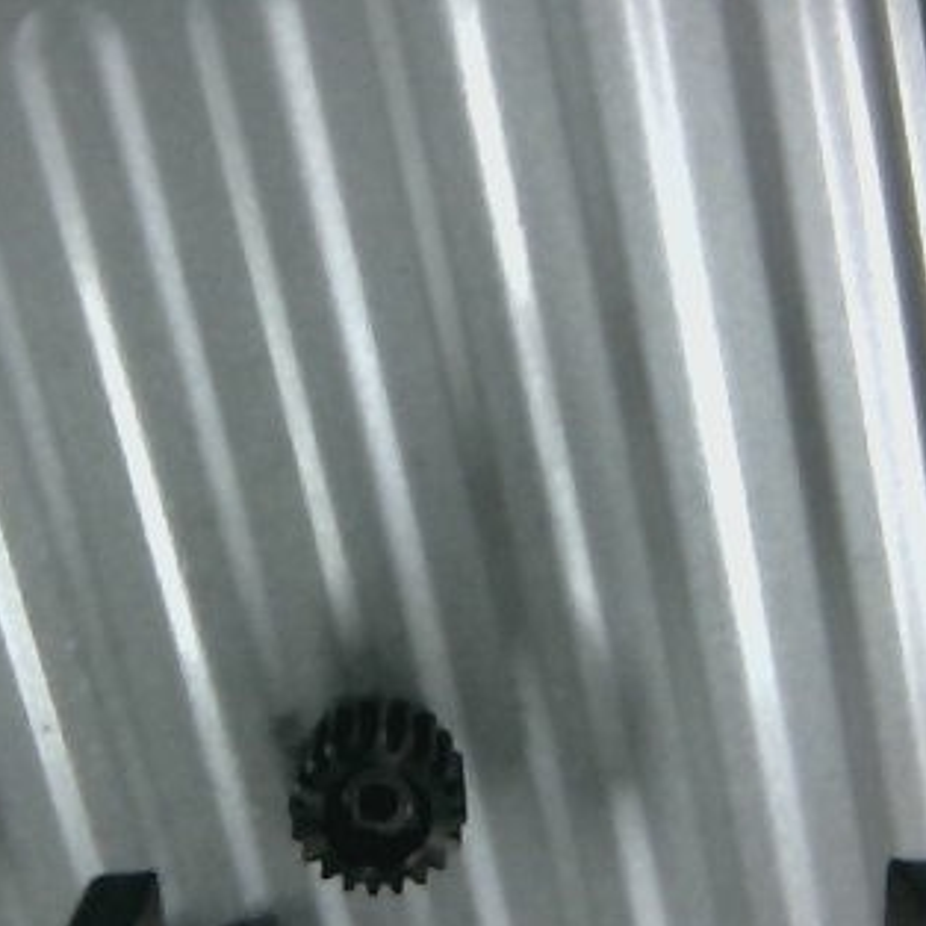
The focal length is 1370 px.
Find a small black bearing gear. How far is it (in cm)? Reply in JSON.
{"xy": [381, 800], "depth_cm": 16.8}
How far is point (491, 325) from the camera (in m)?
0.16
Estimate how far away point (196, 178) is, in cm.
15.9
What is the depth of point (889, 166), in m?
0.16
